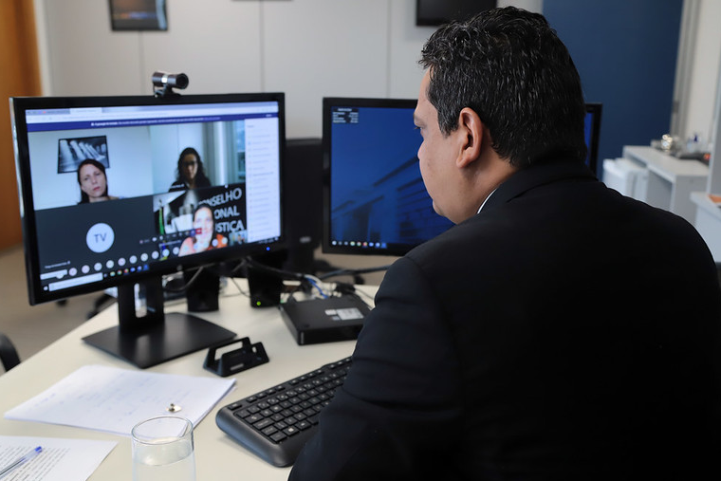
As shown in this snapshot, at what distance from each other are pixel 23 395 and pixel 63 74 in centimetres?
451

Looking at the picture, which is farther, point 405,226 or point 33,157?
point 405,226

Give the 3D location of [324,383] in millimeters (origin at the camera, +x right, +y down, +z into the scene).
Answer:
(-69, 277, 1242)

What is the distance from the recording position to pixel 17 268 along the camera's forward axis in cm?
461

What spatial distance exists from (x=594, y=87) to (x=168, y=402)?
13.3 ft

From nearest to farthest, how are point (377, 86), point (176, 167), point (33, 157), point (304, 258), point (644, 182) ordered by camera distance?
1. point (33, 157)
2. point (176, 167)
3. point (304, 258)
4. point (644, 182)
5. point (377, 86)

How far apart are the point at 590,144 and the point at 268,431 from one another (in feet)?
3.54

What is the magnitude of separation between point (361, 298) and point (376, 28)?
11.3 feet

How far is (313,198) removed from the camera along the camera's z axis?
2.74 m

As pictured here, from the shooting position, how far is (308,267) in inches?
117

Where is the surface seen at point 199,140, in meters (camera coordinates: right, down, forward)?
(-0.37, -0.23, 1.47)

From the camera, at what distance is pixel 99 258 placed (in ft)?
4.43

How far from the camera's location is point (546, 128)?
829 millimetres

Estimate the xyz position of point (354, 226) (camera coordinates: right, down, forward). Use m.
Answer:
(-0.02, -0.04, 1.66)

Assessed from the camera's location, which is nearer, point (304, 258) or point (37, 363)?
point (37, 363)

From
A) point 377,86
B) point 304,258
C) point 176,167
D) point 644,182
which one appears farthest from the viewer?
point 377,86

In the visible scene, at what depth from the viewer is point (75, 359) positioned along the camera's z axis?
4.61 feet

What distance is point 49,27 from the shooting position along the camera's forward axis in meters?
5.01

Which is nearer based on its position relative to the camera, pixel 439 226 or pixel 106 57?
pixel 439 226

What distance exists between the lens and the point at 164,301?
68.6 inches

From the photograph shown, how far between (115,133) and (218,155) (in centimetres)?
25

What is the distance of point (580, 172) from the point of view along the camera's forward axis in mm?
832

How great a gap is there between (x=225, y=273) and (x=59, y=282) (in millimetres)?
739
